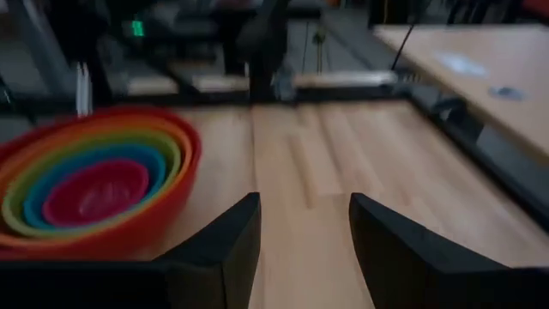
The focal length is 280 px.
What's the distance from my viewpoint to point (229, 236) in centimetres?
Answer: 7.0 cm
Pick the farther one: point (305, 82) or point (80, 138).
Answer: Point (305, 82)
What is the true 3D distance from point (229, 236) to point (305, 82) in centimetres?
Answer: 70.8 cm
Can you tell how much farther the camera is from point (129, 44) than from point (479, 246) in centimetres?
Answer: 19.2 cm
